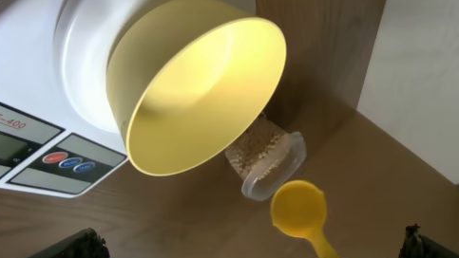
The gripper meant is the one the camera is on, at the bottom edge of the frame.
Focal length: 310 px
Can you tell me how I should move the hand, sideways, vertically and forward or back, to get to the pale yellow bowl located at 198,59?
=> Should be 4 cm left, 3 cm up and 15 cm forward.
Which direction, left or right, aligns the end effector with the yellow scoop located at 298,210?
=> Right, that's it.
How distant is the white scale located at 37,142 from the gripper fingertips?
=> The fingertips are 18 cm from the white scale located at 37,142.
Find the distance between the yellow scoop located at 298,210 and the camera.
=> I'd estimate 38 cm.
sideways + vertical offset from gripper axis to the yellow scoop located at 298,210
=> The in-plane displacement from the gripper axis to the yellow scoop located at 298,210 amounts to 5 cm right and 17 cm down.
